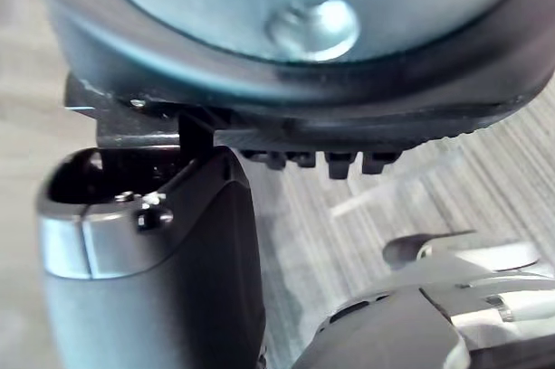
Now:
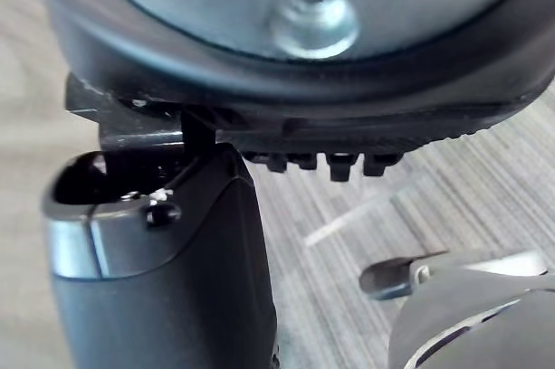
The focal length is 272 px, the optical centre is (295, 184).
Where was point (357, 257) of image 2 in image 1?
[382, 230]
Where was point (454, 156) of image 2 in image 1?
[491, 139]
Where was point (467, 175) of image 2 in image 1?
[503, 159]
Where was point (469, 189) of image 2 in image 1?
[503, 173]
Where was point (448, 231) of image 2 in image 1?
[476, 212]
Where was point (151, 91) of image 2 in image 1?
on the gripper
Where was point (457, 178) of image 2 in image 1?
[492, 161]
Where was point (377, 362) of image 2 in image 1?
hidden
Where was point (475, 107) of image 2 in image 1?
on the gripper
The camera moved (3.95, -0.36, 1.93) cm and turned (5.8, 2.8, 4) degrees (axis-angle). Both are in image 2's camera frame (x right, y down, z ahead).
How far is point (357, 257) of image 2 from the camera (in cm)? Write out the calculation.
Match in image 1: (382, 230)
Lens distortion: small
Corrected for the turn = (382, 230) rotated by (-5.8, -2.8, -4) degrees = (373, 252)
Disparity in x = 373 - 357 = 16 px
Pixels from centre = 373 - 295 = 78 px
Depth = (focal length * move right - pixels from centre * move ahead) / disparity = (272 * 3.95 - 78 * 1.93) / 16 = (1074.4 - 150.54) / 16 = 923.86 / 16 = 57.7 cm
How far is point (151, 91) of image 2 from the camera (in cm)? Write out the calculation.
Match in image 1: it moves with the camera, so can't triangulate
Estimated depth: about 5.6 cm
